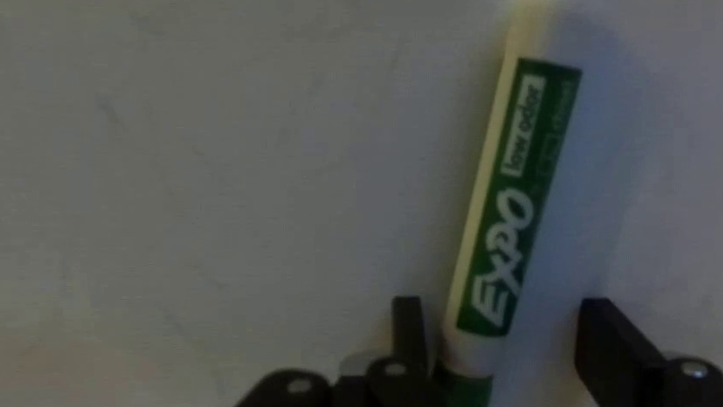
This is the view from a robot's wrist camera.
Query: Find the depth of the Expo marker at pixel (518, 185).
Result: 0.150 meters
Query: The white table at pixel (134, 149) — depth?
Result: 0.164 meters
Query: If I'm looking through this camera, how far away is point (231, 371)?
Result: 0.175 meters
Query: How far away from the viewer does point (650, 9) sit?
Result: 0.151 meters
Query: Camera distance of point (418, 245)?
Result: 0.166 meters
Query: Please determine how far apart the Expo marker at pixel (518, 185) and the white table at pixel (134, 149) are.
Result: 0.096 meters
